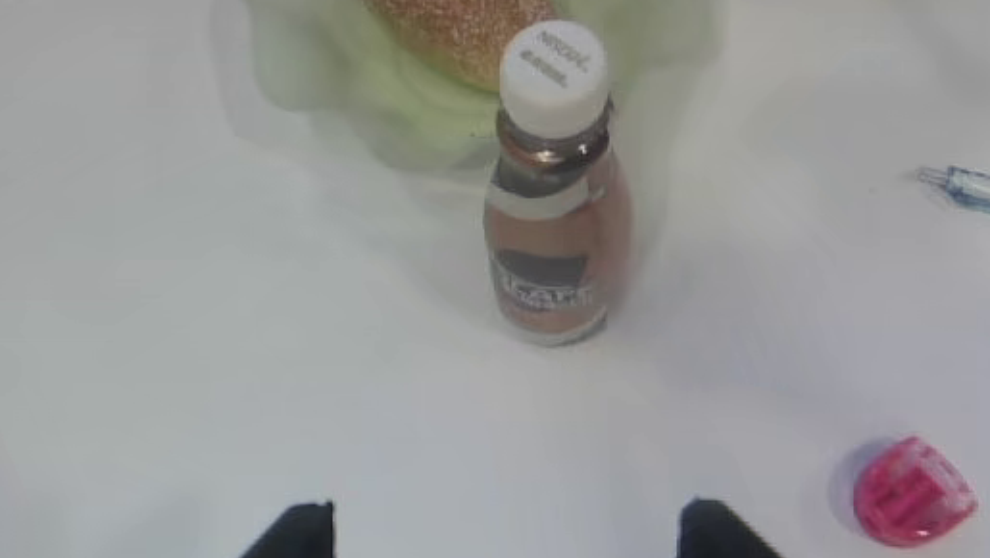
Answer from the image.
In this picture, how far from the camera is the pink pencil sharpener? Roughly is fine.
14 inches.

Would you say the pink pencil sharpener is wider than 3 inches?
No.

